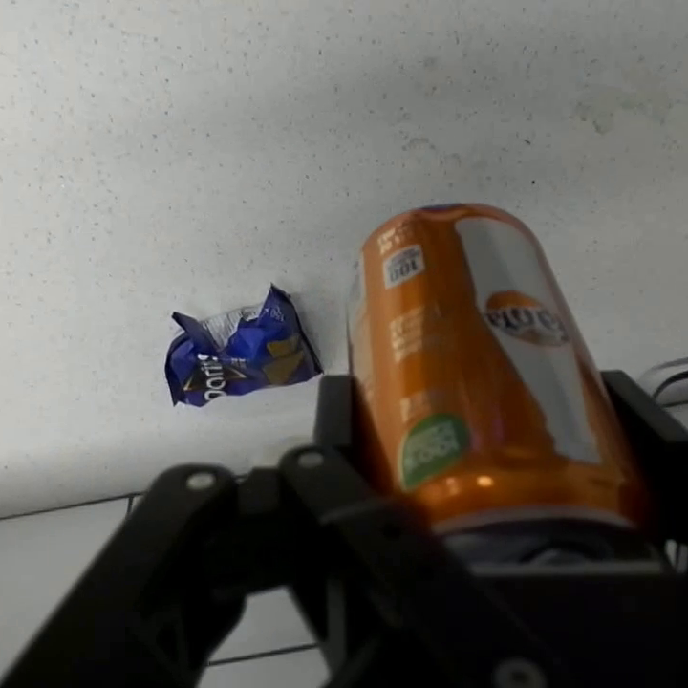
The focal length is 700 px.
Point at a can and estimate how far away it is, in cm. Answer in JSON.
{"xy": [454, 324], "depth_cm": 14.4}
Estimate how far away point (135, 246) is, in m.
0.570
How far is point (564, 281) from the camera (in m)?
0.640
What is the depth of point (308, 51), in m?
0.497
